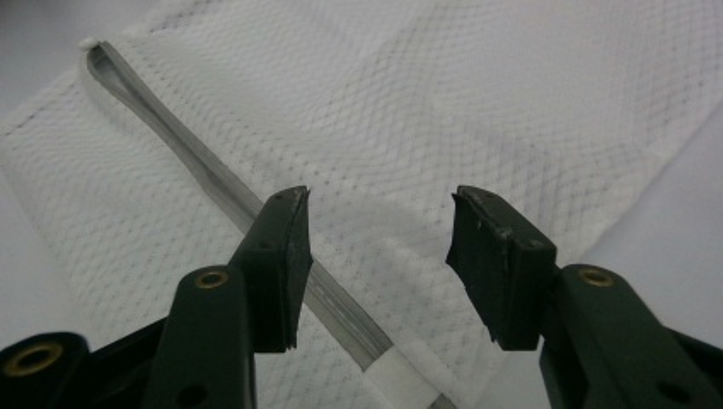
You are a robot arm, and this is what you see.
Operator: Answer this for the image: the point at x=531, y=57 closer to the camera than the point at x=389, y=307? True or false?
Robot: false
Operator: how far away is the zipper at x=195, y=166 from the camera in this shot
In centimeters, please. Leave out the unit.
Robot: 19.1
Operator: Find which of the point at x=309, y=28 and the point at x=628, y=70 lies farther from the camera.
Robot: point at x=309, y=28
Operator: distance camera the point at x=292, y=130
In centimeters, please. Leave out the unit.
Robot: 18.9
